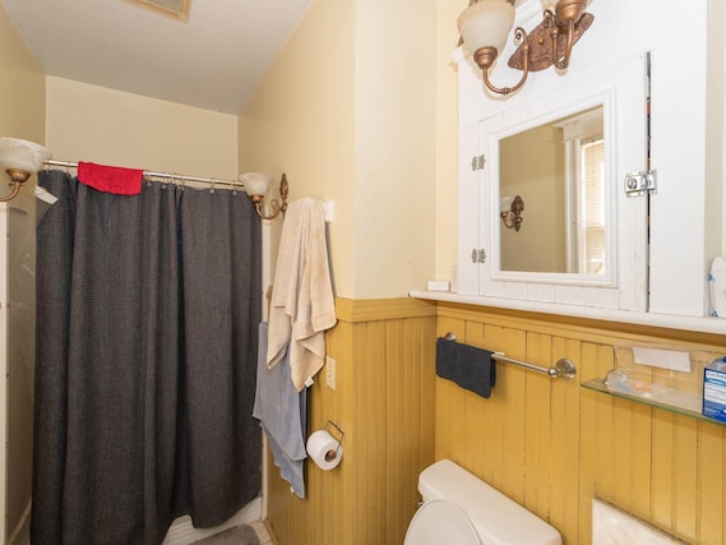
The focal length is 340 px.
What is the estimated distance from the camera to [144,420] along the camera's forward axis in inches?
68.1

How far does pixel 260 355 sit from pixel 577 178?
1.58m

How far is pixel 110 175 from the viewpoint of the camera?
5.38 ft

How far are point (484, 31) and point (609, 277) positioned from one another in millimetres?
756

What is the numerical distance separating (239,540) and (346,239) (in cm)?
183

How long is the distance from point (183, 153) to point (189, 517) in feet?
7.46

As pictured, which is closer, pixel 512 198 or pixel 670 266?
pixel 670 266

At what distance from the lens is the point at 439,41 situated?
1349 millimetres

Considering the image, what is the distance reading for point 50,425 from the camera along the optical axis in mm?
1575

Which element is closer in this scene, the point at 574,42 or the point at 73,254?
the point at 574,42

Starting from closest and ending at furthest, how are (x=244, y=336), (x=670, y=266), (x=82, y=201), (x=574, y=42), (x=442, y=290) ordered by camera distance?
(x=670, y=266) → (x=574, y=42) → (x=442, y=290) → (x=82, y=201) → (x=244, y=336)

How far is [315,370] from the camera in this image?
55.4 inches

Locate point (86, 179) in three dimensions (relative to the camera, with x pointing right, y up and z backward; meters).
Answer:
(-1.23, 0.41, -1.59)

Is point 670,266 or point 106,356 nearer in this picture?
point 670,266

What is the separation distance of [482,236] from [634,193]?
0.44m

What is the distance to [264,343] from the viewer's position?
1786 mm

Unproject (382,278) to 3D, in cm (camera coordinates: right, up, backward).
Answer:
(7, -2, -127)

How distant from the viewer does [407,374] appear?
1.34m

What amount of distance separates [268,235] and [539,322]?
1.51m

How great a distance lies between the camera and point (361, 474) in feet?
4.08

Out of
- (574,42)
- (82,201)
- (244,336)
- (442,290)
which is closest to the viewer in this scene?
(574,42)

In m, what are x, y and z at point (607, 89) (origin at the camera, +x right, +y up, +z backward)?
(0.60, 0.45, -0.81)

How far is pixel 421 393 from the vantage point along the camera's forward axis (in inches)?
53.8
